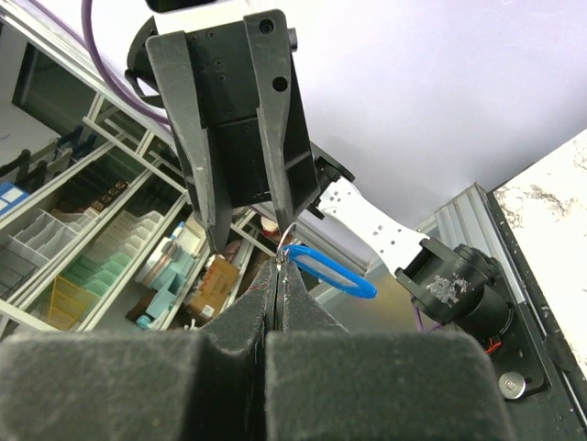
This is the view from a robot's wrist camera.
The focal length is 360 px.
The picture puts point <216, 110> at a depth of 0.199 meters.
A string stretched from point <216, 110> to point <23, 115> would measure 3.155 meters.
Relative to the camera, point <23, 115> sits at a depth of 2.584 meters.
distance from point <388, 338> to point <562, 263> is roughly 0.512 meters
From the lens, point <219, 236> is about 0.155 meters away.
Point <507, 352> and point <219, 236> sit about 0.409 meters from each other.
